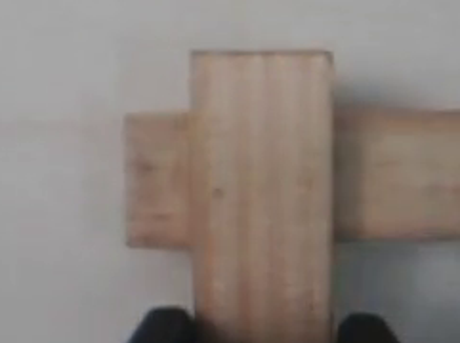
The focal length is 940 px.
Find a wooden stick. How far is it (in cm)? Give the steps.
Position in the image: (264, 286)
Opposite edges: (197, 341), (329, 341)
Size in pixels = 329 - 197 = 132 px
Physical size ≈ 1.6 cm
Distance from the camera = focal length · physical size / size in pixels = 940 · 1.6 / 132 = 11.4 cm
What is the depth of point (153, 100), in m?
0.14
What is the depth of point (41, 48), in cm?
13.8
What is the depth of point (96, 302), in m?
0.14
